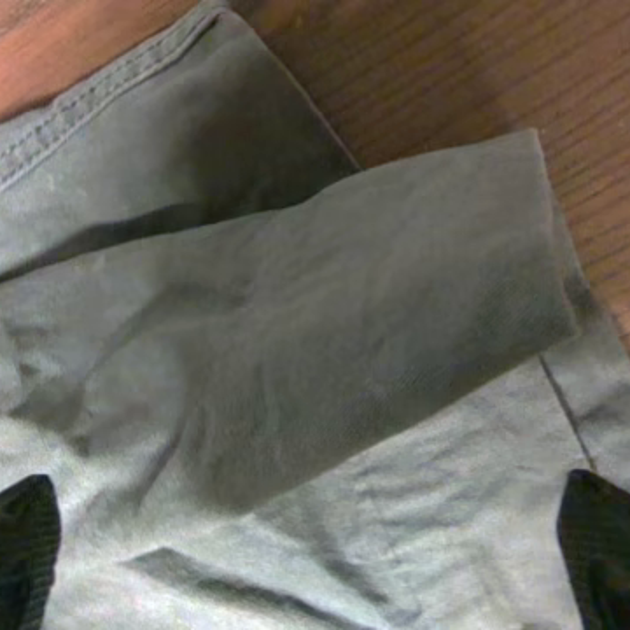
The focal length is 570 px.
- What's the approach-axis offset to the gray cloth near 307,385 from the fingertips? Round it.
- 0.06 m
